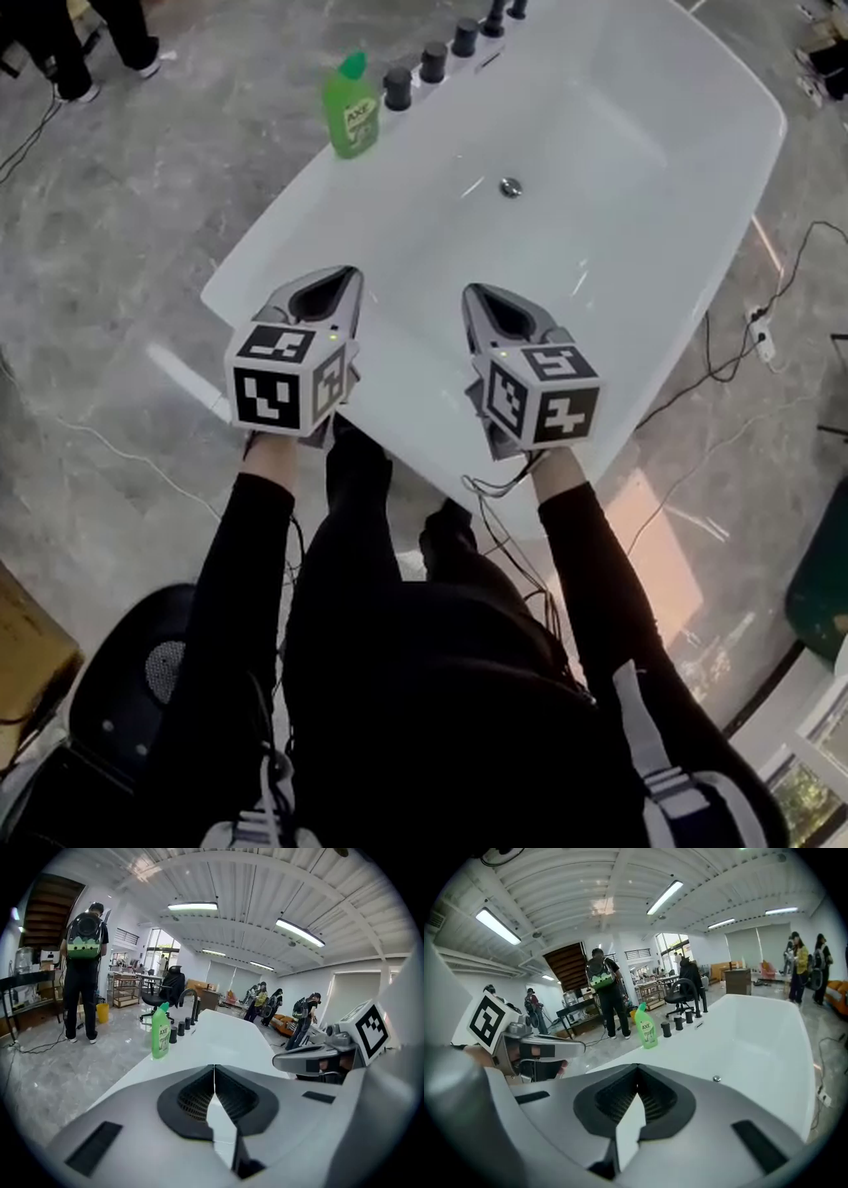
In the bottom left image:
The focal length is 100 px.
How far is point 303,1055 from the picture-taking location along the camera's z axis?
114mm

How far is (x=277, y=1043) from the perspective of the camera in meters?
2.38

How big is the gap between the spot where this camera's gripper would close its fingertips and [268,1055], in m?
0.74

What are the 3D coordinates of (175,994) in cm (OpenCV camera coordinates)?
(-69.2, -40.9, 177.0)

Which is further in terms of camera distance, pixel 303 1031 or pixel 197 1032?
pixel 303 1031

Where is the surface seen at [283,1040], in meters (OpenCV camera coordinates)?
(2.139, 0.701, 2.621)

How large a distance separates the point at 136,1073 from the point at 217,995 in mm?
2486

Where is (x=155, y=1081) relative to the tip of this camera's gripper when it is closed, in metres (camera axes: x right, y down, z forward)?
(-0.054, -0.002, -0.045)

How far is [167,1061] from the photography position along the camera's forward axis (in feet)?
1.31

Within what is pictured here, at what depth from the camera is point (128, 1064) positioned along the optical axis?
813 mm

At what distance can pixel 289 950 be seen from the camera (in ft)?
8.02

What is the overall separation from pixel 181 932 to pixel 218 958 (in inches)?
83.98

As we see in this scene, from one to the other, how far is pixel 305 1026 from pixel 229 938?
374.1cm

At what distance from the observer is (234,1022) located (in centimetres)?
121.8

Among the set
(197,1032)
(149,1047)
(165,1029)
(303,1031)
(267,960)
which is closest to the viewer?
(165,1029)

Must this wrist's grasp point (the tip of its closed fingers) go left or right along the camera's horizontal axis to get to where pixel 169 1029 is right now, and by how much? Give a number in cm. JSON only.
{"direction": "left", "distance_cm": 18.7}

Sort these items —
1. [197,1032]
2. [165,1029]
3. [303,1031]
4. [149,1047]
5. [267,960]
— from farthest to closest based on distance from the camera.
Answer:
1. [267,960]
2. [303,1031]
3. [149,1047]
4. [197,1032]
5. [165,1029]

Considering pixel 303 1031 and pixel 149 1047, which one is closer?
pixel 149 1047

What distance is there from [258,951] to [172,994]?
12.870 feet

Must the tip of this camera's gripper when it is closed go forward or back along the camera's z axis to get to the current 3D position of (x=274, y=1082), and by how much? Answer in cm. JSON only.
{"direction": "back", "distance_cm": 4.8}

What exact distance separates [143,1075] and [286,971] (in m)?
5.79

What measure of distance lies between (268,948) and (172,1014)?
3.87 m

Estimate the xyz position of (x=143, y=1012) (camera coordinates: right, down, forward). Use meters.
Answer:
(-1.543, -0.106, 1.976)

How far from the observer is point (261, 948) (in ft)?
10.09

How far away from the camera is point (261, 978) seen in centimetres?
468.5

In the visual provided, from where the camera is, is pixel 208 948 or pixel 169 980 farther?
pixel 208 948

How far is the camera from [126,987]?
2094 mm
